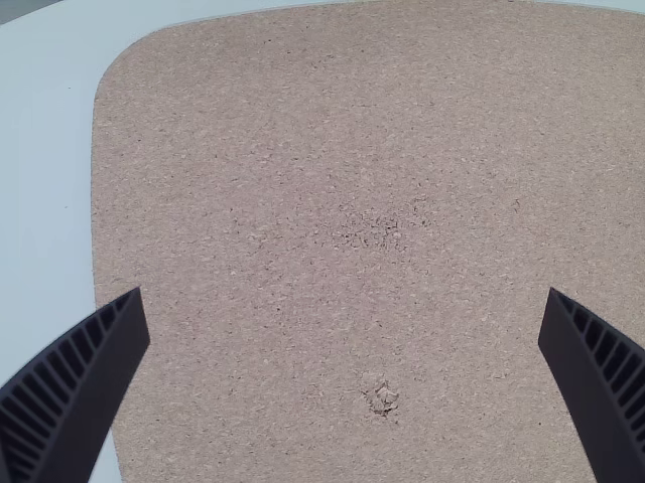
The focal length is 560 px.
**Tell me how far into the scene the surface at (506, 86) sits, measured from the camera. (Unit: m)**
0.248 m

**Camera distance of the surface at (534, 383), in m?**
0.224 m

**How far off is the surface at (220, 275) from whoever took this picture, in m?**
0.227 m

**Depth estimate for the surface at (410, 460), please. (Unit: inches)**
8.5 in

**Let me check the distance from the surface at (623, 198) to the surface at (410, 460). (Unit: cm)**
15.9 cm

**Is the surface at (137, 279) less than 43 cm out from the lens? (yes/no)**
Yes

